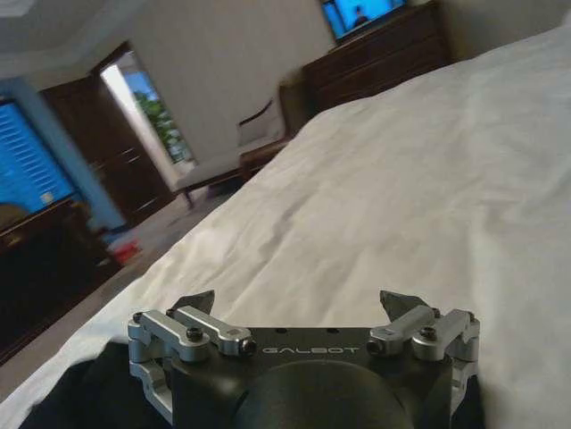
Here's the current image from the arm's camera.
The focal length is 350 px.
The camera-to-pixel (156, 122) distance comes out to 5.1 m.
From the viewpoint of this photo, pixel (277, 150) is 1.9 m away.
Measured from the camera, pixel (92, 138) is 4.5 m away.
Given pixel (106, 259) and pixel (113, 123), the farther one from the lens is pixel (113, 123).
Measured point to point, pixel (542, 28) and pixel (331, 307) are 3.3 m apart.
